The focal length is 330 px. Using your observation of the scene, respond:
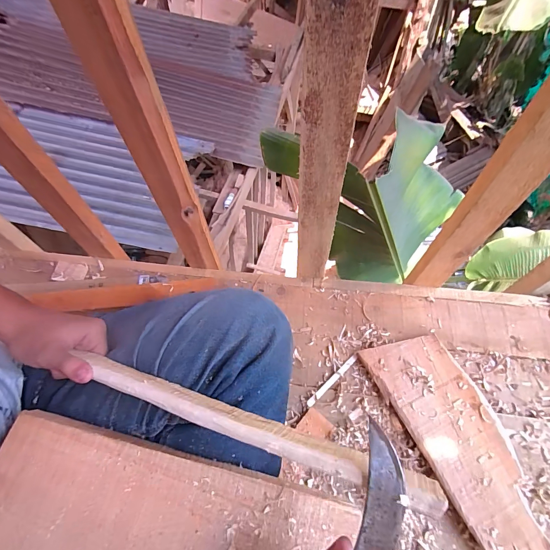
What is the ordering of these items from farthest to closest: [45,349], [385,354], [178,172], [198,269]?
[198,269] → [385,354] → [178,172] → [45,349]

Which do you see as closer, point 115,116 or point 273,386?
point 273,386

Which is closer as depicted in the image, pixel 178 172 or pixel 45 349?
pixel 45 349

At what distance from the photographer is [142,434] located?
0.32 metres

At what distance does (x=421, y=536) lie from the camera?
411mm

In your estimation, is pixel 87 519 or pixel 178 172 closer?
pixel 87 519

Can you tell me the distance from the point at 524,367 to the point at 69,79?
9.229 ft

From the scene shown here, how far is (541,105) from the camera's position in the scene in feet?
0.91

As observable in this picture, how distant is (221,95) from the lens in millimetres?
2321

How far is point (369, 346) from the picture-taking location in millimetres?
527

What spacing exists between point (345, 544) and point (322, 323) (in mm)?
358

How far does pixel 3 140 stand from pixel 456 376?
0.69 m

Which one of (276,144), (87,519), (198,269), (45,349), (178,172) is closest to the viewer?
(87,519)

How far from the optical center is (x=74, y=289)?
1.956 ft

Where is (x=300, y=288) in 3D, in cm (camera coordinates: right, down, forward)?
(4.6, 2.3, 58.7)

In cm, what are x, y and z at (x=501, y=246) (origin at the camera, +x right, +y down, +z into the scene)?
(97.4, -12.3, 140.2)

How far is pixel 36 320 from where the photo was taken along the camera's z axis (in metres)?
0.34

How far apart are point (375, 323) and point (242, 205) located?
153.6 cm

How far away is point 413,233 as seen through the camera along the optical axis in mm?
1060

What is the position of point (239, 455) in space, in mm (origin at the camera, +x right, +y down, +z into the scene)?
(-34, 175, 318)

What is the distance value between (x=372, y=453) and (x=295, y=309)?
36.9 centimetres

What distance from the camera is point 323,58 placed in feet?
0.86

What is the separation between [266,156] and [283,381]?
0.64 metres
